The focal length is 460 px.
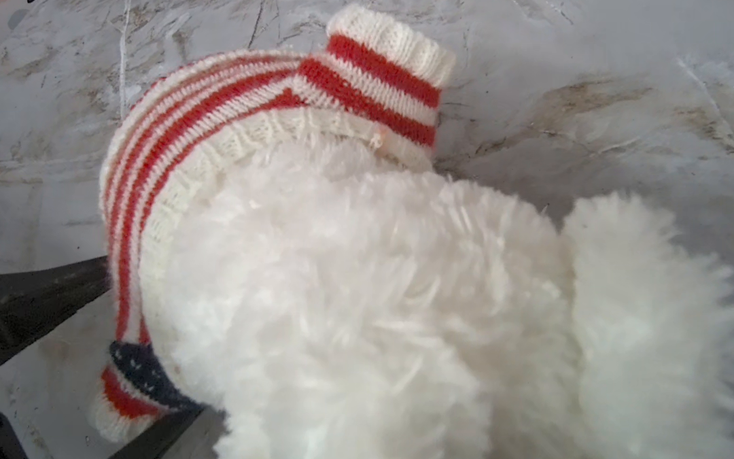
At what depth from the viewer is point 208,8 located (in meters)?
0.41

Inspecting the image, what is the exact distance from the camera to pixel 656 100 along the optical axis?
24.3 cm

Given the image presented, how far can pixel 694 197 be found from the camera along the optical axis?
0.22m

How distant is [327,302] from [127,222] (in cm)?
9.7

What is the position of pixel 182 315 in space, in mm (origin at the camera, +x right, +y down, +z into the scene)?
(-49, 21, 125)

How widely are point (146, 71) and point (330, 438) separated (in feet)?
1.37

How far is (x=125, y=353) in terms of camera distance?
0.17 meters

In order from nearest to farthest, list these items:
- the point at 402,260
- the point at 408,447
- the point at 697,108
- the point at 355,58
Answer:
1. the point at 408,447
2. the point at 402,260
3. the point at 355,58
4. the point at 697,108

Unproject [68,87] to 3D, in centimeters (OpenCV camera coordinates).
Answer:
(-28.5, -12.8, 44.2)

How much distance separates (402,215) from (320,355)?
3.2 centimetres

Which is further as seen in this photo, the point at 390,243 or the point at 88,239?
the point at 88,239

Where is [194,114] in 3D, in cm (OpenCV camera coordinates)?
(-5.7, -3.6, 15.3)

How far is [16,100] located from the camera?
46.6 centimetres

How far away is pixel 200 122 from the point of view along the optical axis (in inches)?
5.88

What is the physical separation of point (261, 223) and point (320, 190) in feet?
0.06

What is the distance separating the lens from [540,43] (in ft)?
0.92

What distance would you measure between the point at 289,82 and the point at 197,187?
0.05 metres

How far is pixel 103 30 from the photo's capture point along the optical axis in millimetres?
461

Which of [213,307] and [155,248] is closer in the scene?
[213,307]

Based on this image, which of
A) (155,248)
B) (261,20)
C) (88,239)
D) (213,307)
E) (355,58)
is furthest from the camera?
(261,20)

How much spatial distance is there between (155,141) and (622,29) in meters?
0.26

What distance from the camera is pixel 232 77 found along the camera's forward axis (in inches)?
6.54

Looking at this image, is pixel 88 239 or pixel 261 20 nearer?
pixel 88 239
